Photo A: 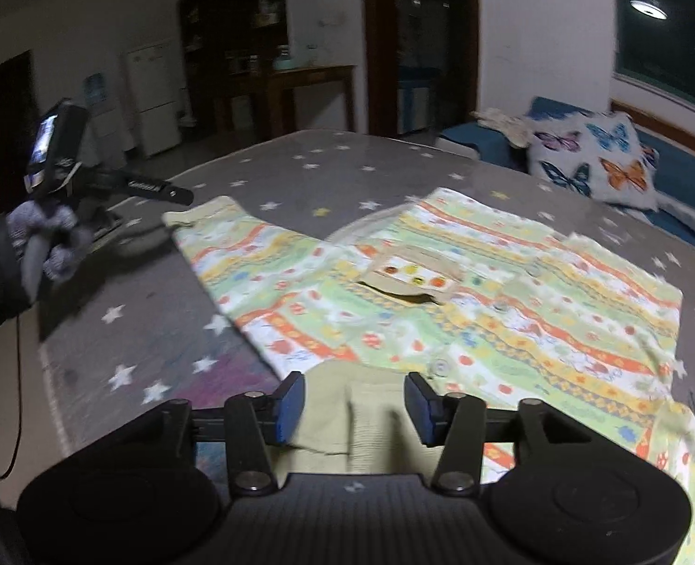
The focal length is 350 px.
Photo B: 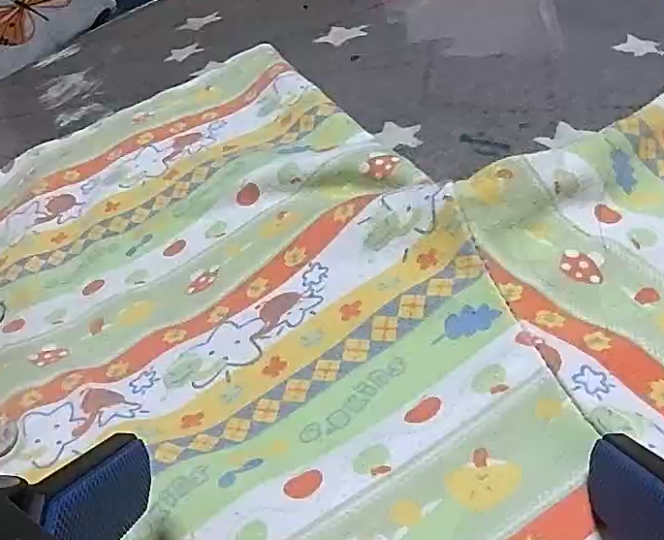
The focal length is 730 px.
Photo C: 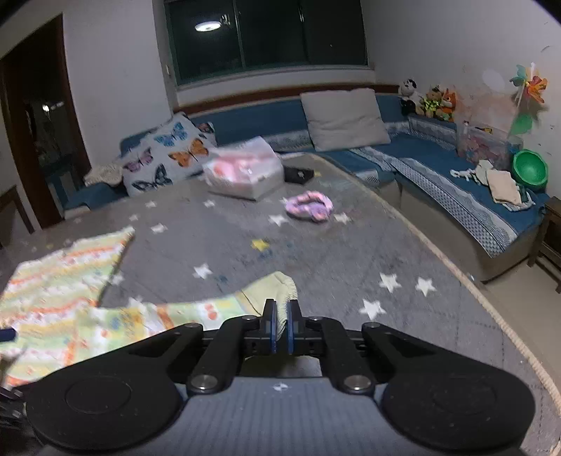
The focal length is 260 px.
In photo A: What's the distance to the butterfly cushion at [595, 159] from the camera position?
3.6ft.
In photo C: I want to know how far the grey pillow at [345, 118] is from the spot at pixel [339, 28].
4.9ft.
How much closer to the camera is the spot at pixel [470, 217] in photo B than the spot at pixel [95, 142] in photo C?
4.5ft.
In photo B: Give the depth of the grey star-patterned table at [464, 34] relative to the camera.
1.1ft.
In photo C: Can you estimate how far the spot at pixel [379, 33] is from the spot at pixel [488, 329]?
9.7ft.
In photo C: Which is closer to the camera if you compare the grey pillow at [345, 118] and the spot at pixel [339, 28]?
The grey pillow at [345, 118].
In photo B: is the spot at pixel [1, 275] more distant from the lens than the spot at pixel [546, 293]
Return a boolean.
True
